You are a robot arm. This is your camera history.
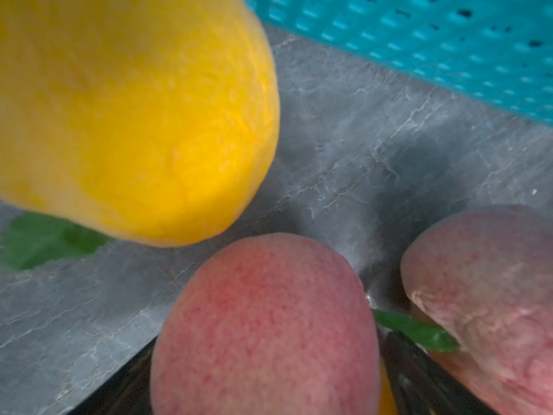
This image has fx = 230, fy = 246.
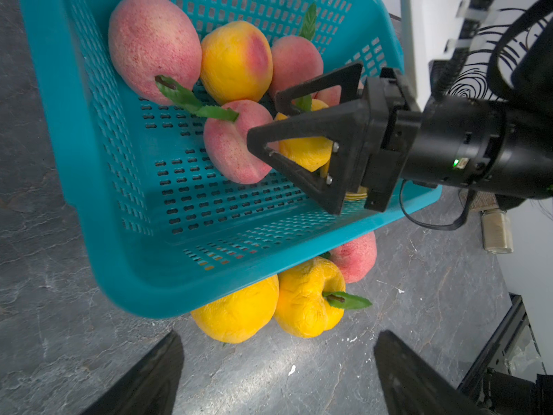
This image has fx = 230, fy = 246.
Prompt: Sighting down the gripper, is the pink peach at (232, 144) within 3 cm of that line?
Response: no

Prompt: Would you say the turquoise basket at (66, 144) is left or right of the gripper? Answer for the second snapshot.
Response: left

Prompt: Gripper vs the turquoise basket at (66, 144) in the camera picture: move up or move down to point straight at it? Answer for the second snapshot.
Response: up

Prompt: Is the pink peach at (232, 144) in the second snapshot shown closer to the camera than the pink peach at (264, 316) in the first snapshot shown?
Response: no

